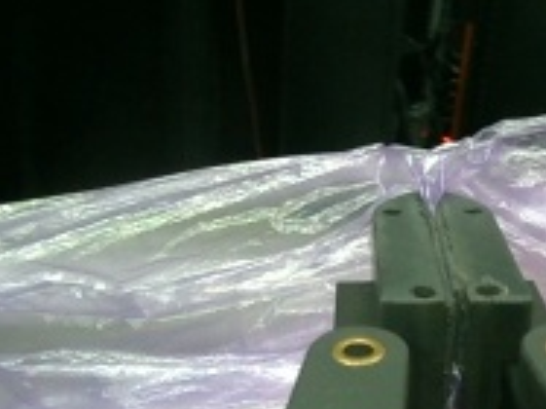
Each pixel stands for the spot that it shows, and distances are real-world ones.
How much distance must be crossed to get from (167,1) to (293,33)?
0.315 meters

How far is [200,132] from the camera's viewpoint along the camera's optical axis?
1.628 m

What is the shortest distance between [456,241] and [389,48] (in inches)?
59.51

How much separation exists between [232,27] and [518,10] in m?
0.852

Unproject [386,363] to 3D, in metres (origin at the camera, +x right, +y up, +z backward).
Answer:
(0.012, -0.017, -0.067)

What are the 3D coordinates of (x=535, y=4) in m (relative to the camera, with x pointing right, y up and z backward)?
(0.744, 0.569, -1.700)

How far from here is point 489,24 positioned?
1.895 m

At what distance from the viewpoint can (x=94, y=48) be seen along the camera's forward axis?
1.485 meters

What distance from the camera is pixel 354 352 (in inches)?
2.82

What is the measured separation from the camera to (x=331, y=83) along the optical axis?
63.96 inches

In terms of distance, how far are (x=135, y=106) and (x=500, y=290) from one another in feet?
5.156

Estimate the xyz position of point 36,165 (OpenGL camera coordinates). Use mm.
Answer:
(-512, 88, -1498)

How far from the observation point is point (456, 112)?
6.709 feet

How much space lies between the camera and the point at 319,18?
5.193 ft

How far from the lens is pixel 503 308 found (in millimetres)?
76

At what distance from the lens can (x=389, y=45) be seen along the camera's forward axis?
152.7cm

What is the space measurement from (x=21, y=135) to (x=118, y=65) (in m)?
0.261
